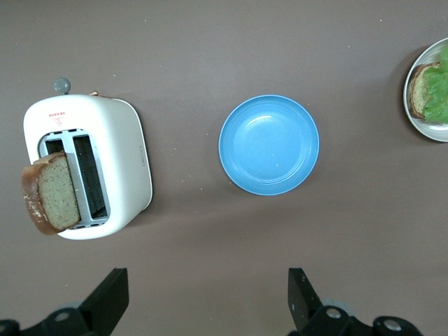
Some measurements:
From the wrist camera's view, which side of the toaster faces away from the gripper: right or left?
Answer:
Left
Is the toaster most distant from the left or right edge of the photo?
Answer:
Right
